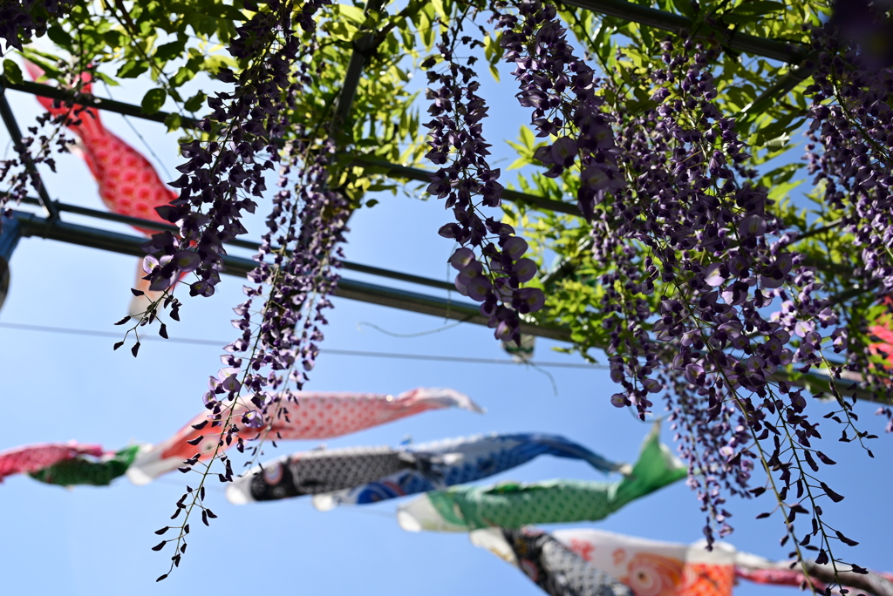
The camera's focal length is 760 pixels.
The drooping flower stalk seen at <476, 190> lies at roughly 0.83 metres from the camera.
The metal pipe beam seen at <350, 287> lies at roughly 1.76 metres from the camera.
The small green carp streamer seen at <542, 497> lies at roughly 3.09 metres from the camera.
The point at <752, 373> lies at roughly 0.84 metres from the camera.
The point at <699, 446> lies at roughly 1.44 metres from the camera.
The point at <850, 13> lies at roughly 0.58 metres from the camera.
